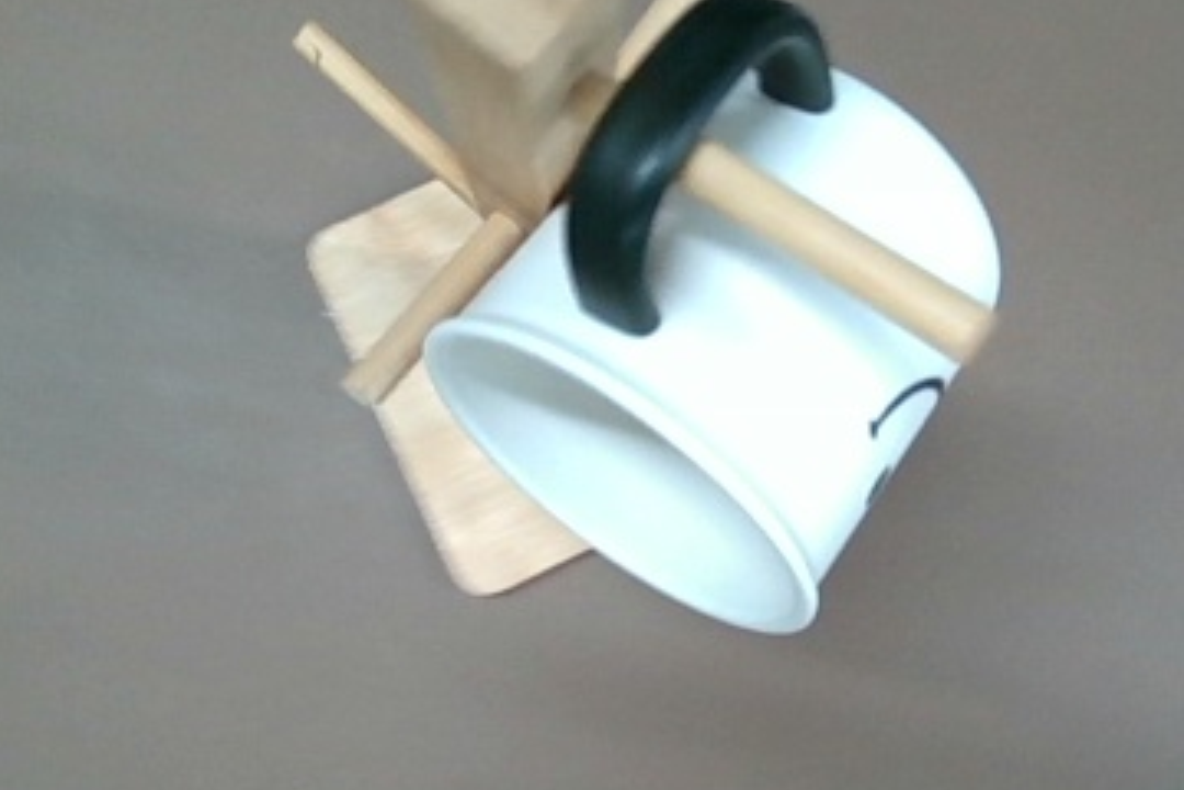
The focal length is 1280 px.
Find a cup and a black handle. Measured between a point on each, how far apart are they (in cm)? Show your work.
Cup: at (708, 409), depth ≈ 22.1 cm
Black handle: at (738, 31), depth ≈ 20.8 cm
Offset in the image plane ≈ 6.1 cm
Depth offset = 22.1 - 20.8 = 1.3 cm
Total distance = √(offset in the image plane² + depth offset²) = √(6.1² + 1.3²) = 6.2 cm
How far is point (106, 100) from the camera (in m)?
0.518
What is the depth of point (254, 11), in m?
0.523
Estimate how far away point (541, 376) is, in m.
0.274
